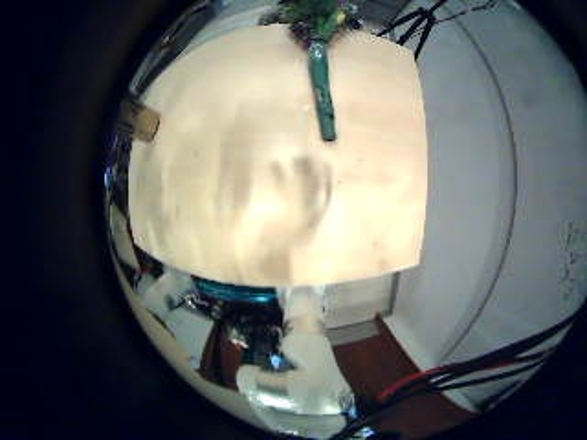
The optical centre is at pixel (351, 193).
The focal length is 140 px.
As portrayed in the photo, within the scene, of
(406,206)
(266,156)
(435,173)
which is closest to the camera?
(266,156)

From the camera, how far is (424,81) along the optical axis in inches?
23.13

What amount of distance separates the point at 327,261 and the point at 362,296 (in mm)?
1129

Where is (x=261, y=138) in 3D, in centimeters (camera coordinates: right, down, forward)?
(-18.8, -11.4, 23.9)

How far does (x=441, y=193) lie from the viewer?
0.722m

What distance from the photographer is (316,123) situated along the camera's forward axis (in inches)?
10.66

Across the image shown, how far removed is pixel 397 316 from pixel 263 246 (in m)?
1.521

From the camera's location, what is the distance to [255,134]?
235 millimetres

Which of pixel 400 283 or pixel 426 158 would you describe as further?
pixel 400 283

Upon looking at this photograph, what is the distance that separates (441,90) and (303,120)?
0.751 meters

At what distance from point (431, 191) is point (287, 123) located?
32.86 inches

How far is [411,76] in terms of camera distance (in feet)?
1.118

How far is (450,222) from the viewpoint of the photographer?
682mm

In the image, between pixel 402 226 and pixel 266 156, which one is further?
pixel 402 226

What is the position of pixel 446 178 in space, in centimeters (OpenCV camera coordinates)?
(53.2, -8.5, 68.4)

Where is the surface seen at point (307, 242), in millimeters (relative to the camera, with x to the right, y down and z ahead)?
(-98, 106, 279)

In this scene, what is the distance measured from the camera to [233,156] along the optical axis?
22.3 centimetres

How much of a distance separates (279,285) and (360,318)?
137.5 centimetres

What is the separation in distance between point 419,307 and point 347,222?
1085 mm

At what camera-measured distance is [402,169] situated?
34.0 cm

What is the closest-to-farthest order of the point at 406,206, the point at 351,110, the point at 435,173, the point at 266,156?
the point at 266,156
the point at 351,110
the point at 406,206
the point at 435,173

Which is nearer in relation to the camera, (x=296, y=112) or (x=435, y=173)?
(x=296, y=112)

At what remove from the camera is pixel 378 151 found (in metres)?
0.316
